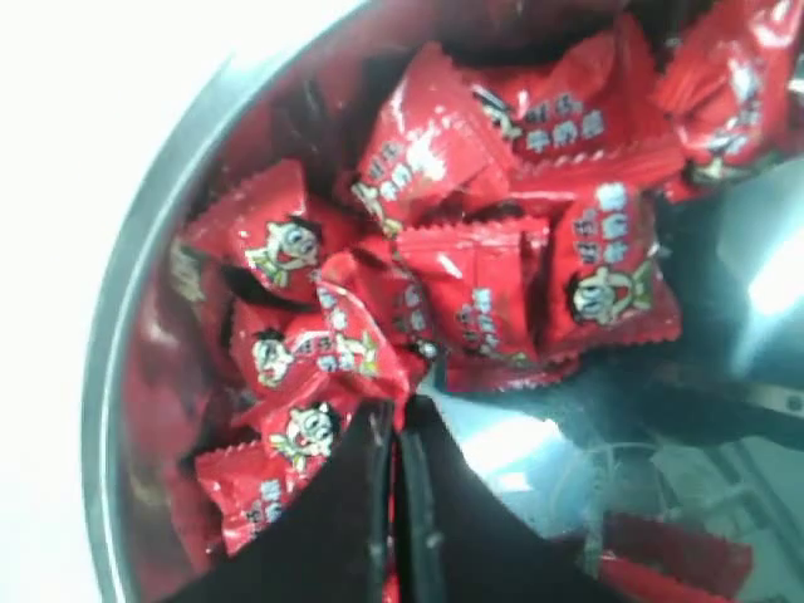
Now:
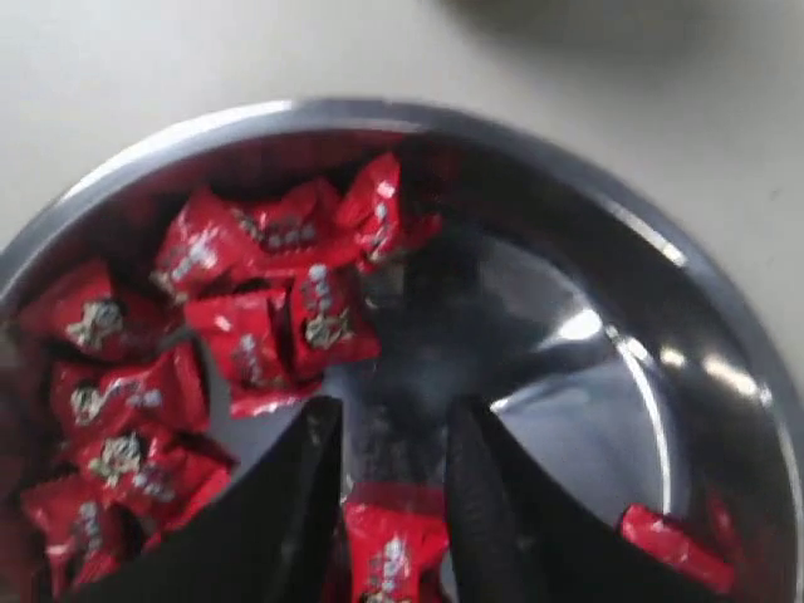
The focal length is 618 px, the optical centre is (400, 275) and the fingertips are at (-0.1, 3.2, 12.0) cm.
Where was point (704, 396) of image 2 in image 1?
out of view
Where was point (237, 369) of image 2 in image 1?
[463, 332]
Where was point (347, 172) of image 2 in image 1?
[680, 9]
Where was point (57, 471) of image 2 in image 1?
[237, 436]
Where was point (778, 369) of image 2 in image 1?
out of view
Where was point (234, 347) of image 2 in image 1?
[463, 302]
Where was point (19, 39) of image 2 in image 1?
out of view
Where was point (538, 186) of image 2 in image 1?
out of view
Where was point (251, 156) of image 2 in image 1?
out of view
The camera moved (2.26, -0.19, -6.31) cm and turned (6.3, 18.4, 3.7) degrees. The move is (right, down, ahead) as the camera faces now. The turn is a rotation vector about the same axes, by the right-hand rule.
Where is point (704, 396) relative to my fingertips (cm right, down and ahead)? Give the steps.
Match in image 1: out of view, so can't triangulate
Depth by eye ≈ 16.8 cm
Right of the camera = (x − centre x) × depth / focal length = (704 − 400) × 16.8 / 618 = 8.3 cm
Down from the camera = (y − centre y) × depth / focal length = (396 − 275) × 16.8 / 618 = 3.3 cm
Offset = (right, down, depth) − fingertips = (8.3, 3.3, 16.8) − (-0.1, 3.2, 12.0) = (8.4, 0.1, 4.8) cm
If I closed now, would that point be between the fingertips? no
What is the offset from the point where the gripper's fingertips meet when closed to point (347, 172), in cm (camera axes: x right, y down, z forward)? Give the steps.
Match in image 1: (680, 9)
Lens distortion: small
Corrected for the turn = (680, 9) rotated by (-6.3, -18.4, -3.7) degrees = (445, 95)
Parallax in x = 445 − 347 = 98 px
Pixels from centre = 445 − 400 = 45 px
Depth = (focal length × move right − pixels from centre × move ahead) / parallax = (618 × 2.26 − 45 × (-6.31)) / 98 = (1396.68 − (-283.95)) / 98 = 1680.63 / 98 = 17.1 cm
Right of the camera = (x − centre x) × depth / focal length = (347 − 400) × 17.1 / 618 = -1.5 cm
Down from the camera = (y − centre y) × depth / focal length = (172 − 275) × 17.1 / 618 = -2.9 cm
Offset = (right, down, depth) − fingertips = (-1.5, -2.9, 17.1) − (-0.1, 3.2, 12.0) = (-1.4, -6.1, 5.1) cm
If I closed now, would that point be between the fingertips? no
